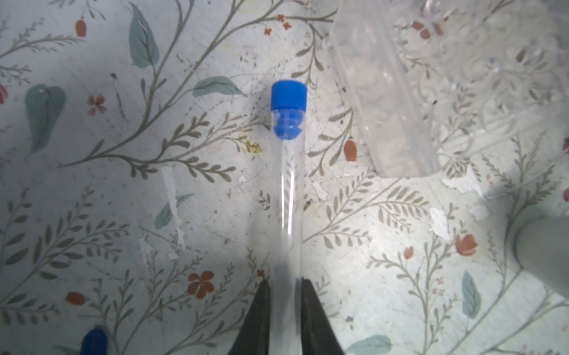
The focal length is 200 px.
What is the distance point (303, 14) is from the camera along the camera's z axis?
0.354 feet

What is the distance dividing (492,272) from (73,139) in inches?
9.13

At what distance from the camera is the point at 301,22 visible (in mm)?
108

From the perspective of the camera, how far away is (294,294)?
0.287ft

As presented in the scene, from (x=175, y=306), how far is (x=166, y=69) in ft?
0.379

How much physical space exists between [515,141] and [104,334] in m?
0.238

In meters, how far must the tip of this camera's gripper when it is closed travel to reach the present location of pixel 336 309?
0.034

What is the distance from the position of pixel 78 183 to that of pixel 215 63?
9.1 cm

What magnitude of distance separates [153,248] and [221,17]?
0.389 ft

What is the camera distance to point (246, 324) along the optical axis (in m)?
0.068

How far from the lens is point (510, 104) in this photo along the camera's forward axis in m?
0.111

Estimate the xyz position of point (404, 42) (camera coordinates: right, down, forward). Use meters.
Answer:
(0.066, -0.069, 0.109)

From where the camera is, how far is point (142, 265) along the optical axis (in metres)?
0.102

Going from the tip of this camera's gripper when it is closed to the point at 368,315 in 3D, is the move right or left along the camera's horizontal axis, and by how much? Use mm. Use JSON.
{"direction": "right", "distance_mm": 45}

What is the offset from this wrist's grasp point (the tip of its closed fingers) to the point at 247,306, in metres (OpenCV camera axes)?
(-0.019, 0.012, 0.010)

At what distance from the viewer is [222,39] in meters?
0.106

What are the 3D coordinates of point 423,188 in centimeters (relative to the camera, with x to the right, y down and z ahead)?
(7.5, 0.5, 10.9)

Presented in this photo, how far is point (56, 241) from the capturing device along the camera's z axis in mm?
101

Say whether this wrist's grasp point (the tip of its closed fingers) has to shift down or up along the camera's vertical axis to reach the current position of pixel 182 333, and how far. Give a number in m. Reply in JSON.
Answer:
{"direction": "down", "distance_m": 0.024}

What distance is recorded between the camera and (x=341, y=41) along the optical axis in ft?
0.350

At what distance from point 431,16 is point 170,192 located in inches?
6.56

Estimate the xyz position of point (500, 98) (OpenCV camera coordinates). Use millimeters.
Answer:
(120, -41, 111)
